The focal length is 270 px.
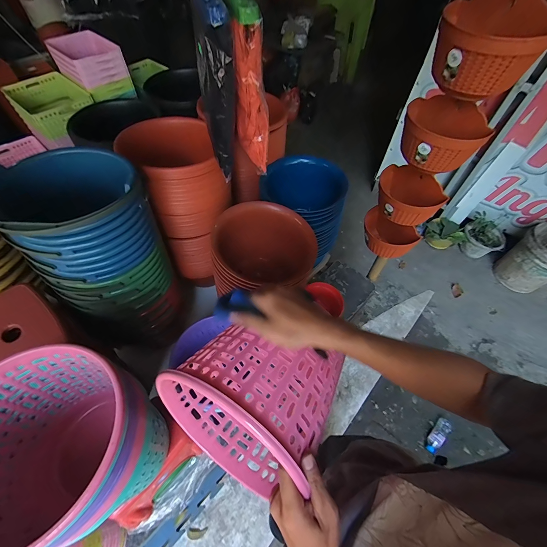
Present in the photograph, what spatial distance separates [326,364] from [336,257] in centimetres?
159.8

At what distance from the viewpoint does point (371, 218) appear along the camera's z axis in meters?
1.057

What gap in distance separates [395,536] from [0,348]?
0.784 m

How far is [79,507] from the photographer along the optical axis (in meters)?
0.328

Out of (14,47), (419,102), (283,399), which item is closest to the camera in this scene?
(283,399)

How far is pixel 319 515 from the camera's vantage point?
29.8cm

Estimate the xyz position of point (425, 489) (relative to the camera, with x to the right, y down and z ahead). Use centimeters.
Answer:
(18.1, 25.7, 32.2)

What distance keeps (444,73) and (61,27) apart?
204.3 centimetres

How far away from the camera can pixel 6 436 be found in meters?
0.456

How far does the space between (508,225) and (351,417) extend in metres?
1.603

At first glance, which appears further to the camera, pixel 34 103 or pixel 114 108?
pixel 34 103

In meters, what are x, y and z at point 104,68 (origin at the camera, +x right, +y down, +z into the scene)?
(-0.591, -0.715, 0.943)

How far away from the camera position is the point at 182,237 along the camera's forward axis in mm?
828

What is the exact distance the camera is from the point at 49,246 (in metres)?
0.508

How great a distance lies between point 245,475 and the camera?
45.3cm

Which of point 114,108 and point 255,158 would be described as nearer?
point 255,158

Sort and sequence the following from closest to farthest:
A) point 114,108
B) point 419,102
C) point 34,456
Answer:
point 34,456 < point 419,102 < point 114,108

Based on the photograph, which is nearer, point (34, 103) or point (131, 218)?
point (131, 218)

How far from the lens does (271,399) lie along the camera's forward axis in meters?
0.320

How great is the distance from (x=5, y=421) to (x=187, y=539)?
3.425 ft

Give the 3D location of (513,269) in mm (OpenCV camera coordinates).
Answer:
(1480, -22, 1668)

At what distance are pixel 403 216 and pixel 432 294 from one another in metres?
1.133

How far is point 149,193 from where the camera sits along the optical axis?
69.6 centimetres
